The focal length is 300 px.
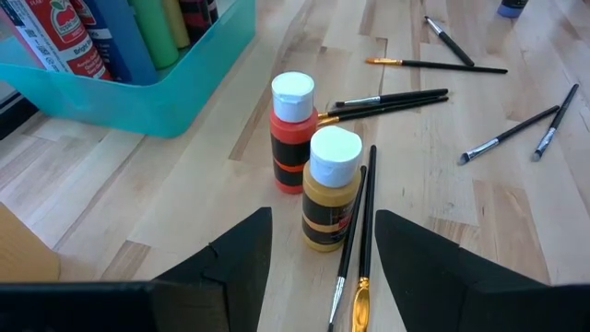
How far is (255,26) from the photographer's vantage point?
40.7 centimetres

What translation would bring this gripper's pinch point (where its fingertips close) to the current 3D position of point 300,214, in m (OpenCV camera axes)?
(-0.007, 0.018, 0.133)

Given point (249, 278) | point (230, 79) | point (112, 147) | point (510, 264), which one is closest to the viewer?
point (249, 278)

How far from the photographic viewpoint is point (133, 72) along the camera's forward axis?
0.33 metres

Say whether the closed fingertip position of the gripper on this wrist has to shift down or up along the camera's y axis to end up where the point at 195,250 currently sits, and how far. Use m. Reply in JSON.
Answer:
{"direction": "down", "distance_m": 0.043}

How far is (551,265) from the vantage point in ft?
0.69

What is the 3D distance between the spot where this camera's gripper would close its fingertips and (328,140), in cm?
6.1

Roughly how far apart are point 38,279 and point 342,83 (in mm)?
323

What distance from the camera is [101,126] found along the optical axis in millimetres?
311

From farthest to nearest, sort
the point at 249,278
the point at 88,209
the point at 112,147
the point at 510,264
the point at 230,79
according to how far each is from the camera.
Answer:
the point at 230,79
the point at 112,147
the point at 88,209
the point at 510,264
the point at 249,278

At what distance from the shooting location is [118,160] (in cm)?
28.1

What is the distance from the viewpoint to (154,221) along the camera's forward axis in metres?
0.24

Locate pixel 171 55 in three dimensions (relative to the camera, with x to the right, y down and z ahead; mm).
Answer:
(-160, -142, 374)

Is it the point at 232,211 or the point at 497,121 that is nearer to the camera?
the point at 232,211

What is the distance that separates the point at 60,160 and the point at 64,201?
0.06 m

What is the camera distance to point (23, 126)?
315 millimetres

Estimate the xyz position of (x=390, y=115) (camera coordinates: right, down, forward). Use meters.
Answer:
(0.098, -0.056, 0.315)

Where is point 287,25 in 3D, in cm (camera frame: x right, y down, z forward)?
(-1.5, -20.9, 43.4)

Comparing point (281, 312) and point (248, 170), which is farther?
point (248, 170)

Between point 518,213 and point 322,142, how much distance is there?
0.607 feet

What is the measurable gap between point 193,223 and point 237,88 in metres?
0.16

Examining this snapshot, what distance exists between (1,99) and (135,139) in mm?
175

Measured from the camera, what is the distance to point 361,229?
9.29 inches

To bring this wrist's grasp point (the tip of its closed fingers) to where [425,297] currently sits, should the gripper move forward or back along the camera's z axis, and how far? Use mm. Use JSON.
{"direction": "back", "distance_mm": 36}

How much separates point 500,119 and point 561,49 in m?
0.20

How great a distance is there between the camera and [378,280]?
21.0cm

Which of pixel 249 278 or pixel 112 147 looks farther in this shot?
pixel 112 147
